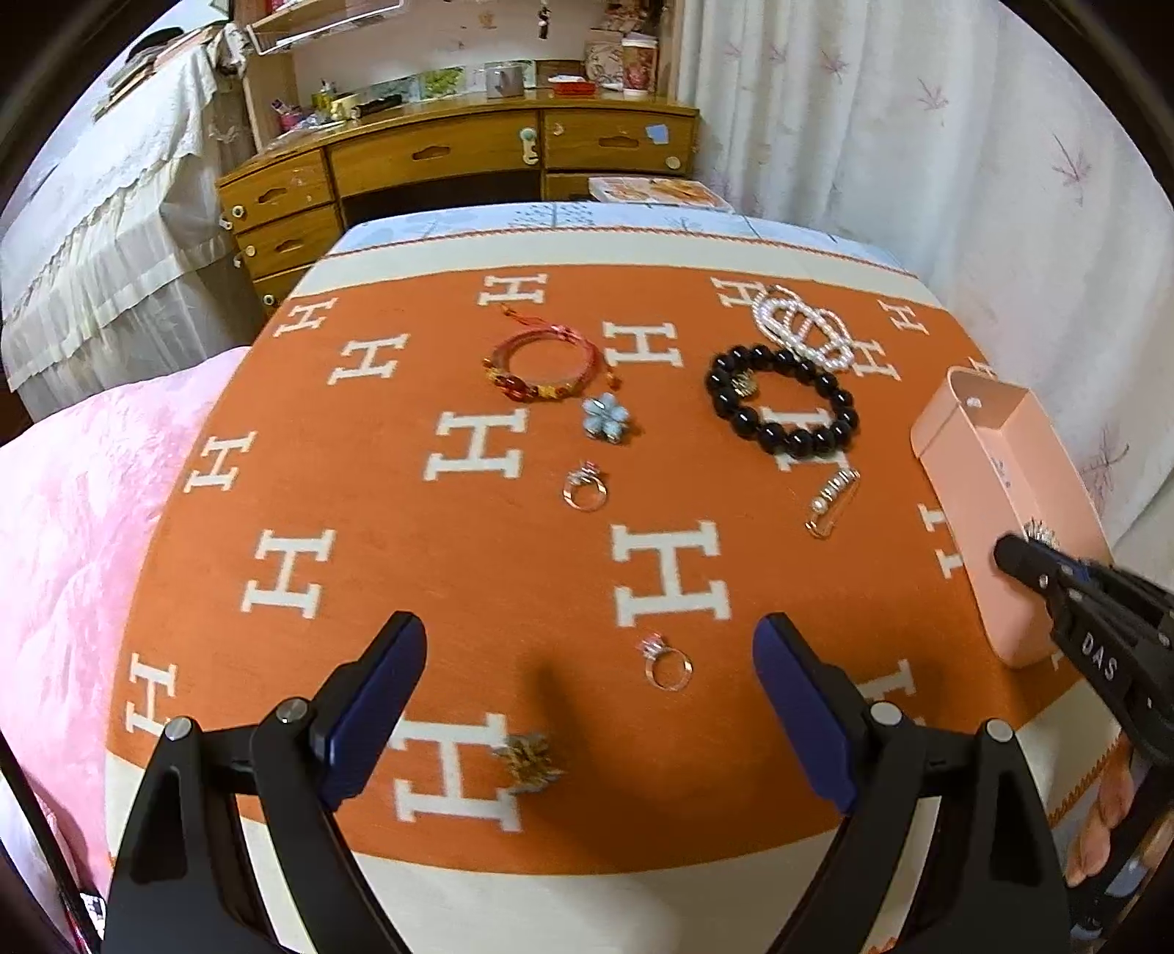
If this image were a map with north pointing down, which of the blue flower located at 606,419 or the gold brooch would lie further north? Return JSON. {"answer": "the gold brooch"}
Pulled directly away from the camera, would the pearl pin lead the way ahead of the gold brooch? Return JSON. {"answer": "yes"}
If a sonar at the camera pinged, whose echo would come back last, the pearl pin or the gold brooch? Return JSON. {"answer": "the pearl pin"}
Numbering them 1 and 2 from the right in this photo, which gets number 1, the gold brooch or the pearl pin? Return JSON. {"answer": "the pearl pin"}
To push the pearl pin away from the gold brooch, should I put my hand on the left or right side of the pearl pin, as seen from the camera? Return JSON. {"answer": "left"}
